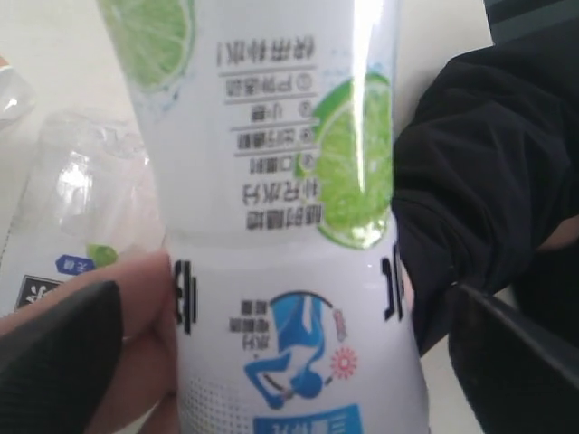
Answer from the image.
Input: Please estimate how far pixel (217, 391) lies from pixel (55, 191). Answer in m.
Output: 0.120 metres
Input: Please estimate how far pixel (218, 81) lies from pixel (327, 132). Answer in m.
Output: 0.022 metres
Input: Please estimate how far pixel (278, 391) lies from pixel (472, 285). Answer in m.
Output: 0.203 metres
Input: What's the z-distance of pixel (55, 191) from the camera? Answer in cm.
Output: 17.6 centimetres
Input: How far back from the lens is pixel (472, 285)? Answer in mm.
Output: 260 millimetres
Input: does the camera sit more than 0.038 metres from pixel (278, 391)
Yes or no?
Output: yes
